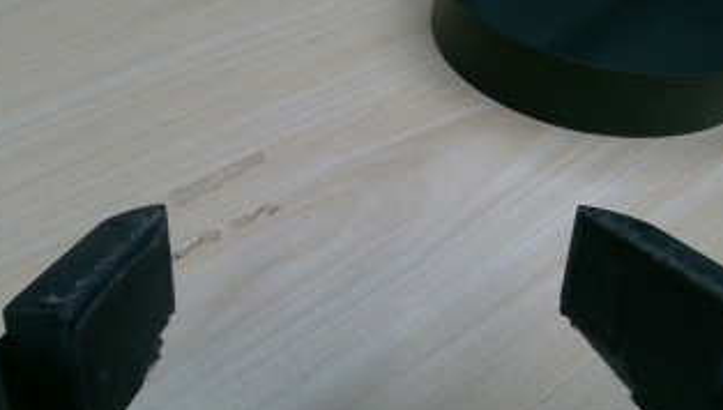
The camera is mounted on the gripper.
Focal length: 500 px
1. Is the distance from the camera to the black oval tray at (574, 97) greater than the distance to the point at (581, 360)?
yes
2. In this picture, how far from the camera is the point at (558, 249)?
Depth: 17.4 centimetres.
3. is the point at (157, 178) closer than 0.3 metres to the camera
yes
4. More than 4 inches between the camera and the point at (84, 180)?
yes
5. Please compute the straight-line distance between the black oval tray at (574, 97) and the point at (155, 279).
~17.1 centimetres
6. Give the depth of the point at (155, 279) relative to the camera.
It's about 8.4 centimetres away.
